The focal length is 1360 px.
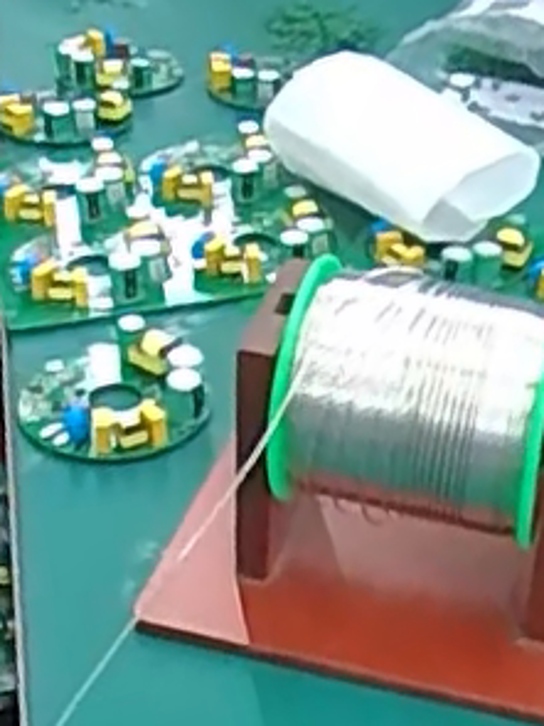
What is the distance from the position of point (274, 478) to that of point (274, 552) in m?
0.035

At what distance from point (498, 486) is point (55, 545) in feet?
0.489

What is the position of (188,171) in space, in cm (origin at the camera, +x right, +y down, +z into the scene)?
(-3.6, -8.4, 59.9)

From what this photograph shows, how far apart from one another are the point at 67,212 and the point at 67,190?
0.014 meters

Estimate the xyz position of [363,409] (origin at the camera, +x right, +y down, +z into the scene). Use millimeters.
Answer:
(24, 12, 360)

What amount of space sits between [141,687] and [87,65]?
424mm

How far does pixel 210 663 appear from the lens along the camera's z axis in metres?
0.376

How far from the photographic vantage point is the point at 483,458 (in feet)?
1.155

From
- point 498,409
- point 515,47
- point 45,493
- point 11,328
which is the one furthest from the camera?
point 515,47

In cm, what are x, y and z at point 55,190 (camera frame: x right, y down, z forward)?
(-9.3, -7.4, 59.1)

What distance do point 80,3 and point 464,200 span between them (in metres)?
0.370

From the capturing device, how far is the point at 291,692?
14.48 inches

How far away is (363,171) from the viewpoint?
59.5 cm

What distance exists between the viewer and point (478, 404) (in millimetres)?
350

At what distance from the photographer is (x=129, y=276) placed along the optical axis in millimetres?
529

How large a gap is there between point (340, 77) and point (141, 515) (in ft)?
0.773

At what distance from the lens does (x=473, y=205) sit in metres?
0.542

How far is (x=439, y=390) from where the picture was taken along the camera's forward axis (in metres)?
0.354

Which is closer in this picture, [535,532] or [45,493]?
[535,532]

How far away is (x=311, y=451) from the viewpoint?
36.3 centimetres

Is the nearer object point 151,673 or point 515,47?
point 151,673

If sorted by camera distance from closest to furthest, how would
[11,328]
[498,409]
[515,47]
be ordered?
[498,409] → [11,328] → [515,47]

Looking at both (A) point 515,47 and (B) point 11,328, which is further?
(A) point 515,47
